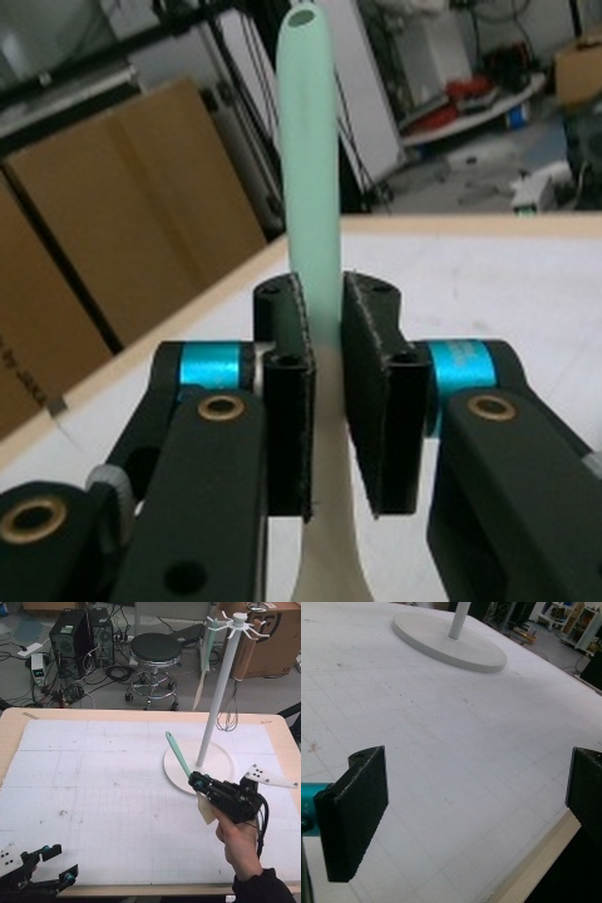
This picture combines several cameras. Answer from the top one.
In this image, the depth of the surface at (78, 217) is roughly 1839 mm.
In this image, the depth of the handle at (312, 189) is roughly 109 mm.
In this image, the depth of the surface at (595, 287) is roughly 394 mm.
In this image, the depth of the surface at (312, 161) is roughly 114 mm.
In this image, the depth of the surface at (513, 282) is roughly 441 mm.
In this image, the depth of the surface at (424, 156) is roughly 2875 mm.
